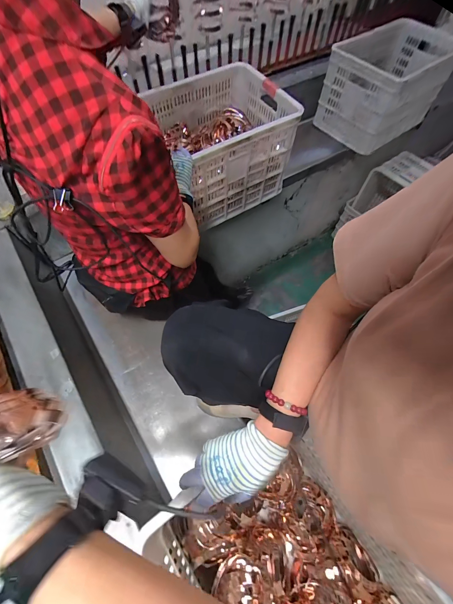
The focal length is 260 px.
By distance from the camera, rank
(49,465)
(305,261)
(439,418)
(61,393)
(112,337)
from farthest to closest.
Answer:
(305,261)
(112,337)
(61,393)
(49,465)
(439,418)

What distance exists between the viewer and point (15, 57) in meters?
0.33

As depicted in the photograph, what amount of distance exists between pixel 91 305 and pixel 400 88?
124.7 cm

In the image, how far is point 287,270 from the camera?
5.172 ft

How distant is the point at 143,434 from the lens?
0.65 meters

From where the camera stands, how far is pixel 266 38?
945 mm

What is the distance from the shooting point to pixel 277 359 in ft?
1.32

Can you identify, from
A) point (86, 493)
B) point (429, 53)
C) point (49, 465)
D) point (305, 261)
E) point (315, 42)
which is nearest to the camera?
point (86, 493)

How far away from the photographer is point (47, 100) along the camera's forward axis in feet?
1.11

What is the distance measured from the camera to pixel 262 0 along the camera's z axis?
76.7cm

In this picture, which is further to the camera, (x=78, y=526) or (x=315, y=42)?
(x=315, y=42)

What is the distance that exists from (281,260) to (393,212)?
128.7 cm

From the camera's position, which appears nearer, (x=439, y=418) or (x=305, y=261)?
(x=439, y=418)

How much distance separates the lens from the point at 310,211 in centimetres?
134.1

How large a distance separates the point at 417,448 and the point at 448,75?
1.49 m

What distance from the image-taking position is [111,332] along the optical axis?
774 millimetres

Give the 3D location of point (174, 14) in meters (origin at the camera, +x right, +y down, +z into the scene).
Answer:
(-0.137, -0.760, 0.751)

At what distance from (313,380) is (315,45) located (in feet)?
3.89

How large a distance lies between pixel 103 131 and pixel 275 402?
1.445 ft

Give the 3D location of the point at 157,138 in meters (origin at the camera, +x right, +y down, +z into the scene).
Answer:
(-0.094, -0.219, 0.370)

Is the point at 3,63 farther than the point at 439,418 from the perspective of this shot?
Yes

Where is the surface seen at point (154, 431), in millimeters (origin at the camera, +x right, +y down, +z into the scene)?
(-191, 348, 661)

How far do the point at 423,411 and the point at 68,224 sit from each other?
0.56m
